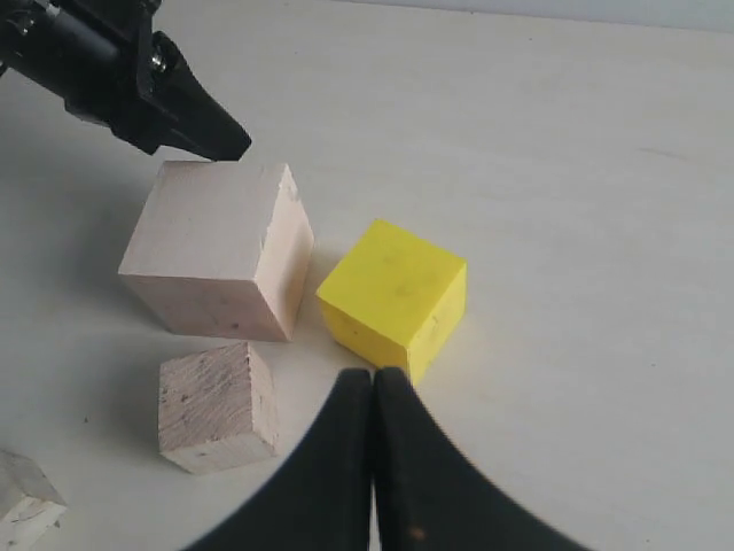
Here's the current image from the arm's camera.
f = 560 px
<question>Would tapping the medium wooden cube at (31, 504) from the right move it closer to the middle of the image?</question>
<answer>No</answer>
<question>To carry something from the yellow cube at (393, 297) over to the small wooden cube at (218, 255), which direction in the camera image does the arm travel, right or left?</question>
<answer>Left</answer>
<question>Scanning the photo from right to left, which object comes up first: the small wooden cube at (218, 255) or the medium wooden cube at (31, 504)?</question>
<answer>The small wooden cube</answer>
